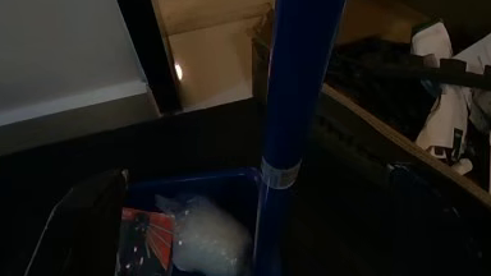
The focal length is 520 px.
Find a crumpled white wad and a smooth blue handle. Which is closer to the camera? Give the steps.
Crumpled white wad: at (210, 238), depth ≈ 58.6 cm
Smooth blue handle: at (317, 4), depth ≈ 12.2 cm
Compare the depths: 12.2 < 58.6
Closer to the camera: smooth blue handle
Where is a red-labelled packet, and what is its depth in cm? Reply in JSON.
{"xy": [143, 257], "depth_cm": 60.9}
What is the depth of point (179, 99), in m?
0.704
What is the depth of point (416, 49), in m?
0.676
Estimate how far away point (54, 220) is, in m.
0.086
